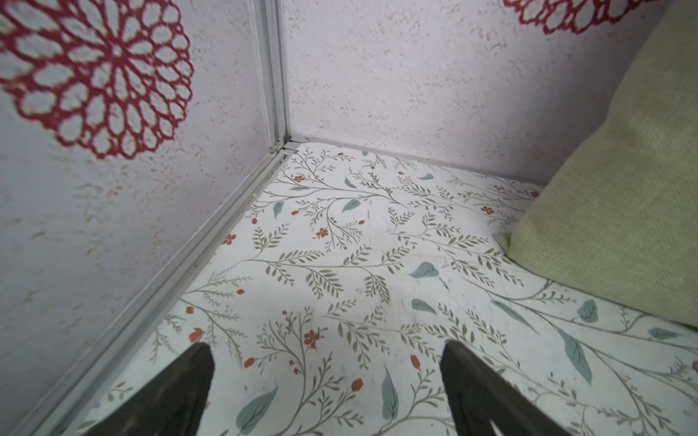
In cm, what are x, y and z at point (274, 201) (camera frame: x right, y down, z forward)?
(-10.1, -2.1, 32.5)

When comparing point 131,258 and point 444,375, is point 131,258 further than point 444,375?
Yes

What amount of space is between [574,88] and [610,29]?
59 millimetres

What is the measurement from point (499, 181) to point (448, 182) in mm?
78

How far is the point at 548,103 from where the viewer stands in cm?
36.1

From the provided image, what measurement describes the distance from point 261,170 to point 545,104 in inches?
16.72

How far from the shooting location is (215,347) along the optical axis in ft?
0.647

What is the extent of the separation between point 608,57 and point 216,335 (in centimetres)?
52.1

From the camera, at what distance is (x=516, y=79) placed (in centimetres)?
35.1

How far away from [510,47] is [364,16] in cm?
19.4

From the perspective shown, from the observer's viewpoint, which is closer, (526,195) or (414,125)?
(526,195)

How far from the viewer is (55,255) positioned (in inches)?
7.67

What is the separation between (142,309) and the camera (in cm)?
21.8

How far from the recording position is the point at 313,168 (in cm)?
38.2

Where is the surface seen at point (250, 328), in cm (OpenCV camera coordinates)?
(-8.6, 8.9, 21.0)

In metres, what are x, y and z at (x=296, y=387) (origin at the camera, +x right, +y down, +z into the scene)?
(-0.040, 0.118, 0.184)

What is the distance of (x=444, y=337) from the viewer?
0.219m

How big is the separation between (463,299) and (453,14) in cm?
32.6

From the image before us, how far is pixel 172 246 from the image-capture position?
28.3 centimetres

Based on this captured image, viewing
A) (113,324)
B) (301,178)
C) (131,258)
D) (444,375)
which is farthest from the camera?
(301,178)

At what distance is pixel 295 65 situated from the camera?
1.315 ft

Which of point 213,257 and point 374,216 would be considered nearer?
point 213,257

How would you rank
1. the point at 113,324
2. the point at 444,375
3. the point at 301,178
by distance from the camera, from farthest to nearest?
the point at 301,178, the point at 113,324, the point at 444,375
